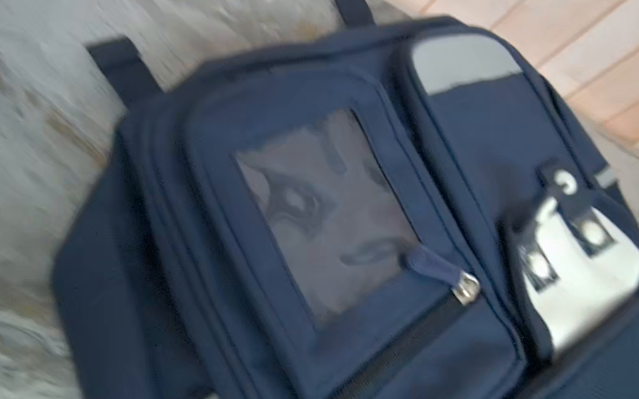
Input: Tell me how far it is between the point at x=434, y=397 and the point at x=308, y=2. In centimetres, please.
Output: Somewhere around 27.7 cm.
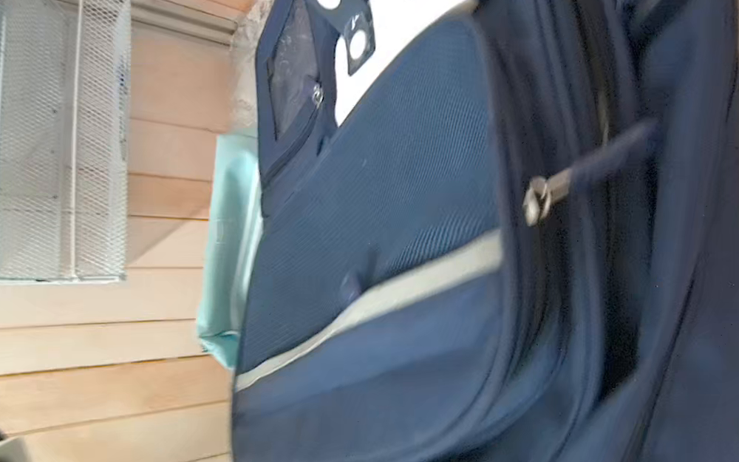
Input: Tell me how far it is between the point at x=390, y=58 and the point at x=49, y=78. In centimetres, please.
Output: Somewhere around 54.1 cm.
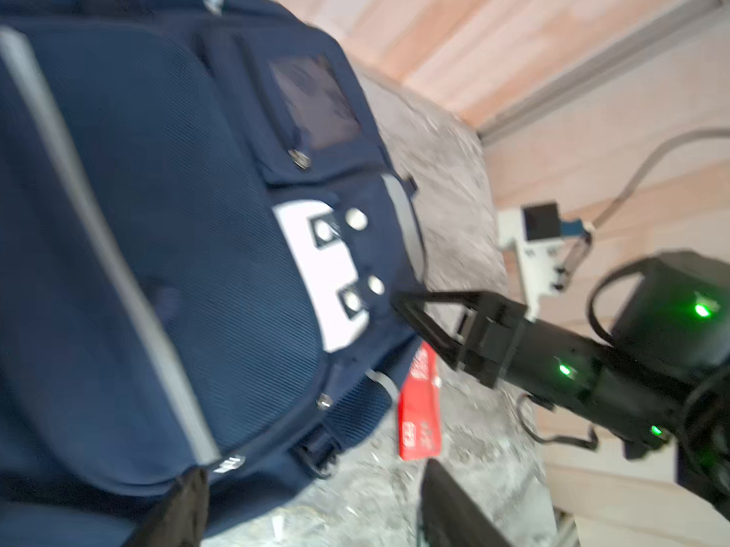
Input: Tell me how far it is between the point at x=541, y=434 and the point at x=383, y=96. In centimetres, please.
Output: Somewhere around 67.1 cm.
